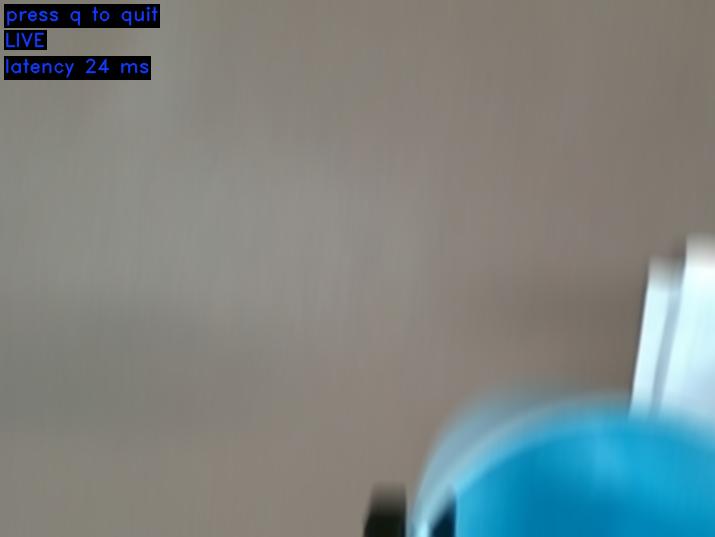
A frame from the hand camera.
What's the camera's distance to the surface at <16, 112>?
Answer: 45.9 centimeters
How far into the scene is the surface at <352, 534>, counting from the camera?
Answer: 42.4 centimeters
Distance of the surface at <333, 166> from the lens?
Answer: 43.0 centimeters
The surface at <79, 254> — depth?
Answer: 45.2 centimeters
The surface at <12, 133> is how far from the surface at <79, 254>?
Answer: 7.9 centimeters
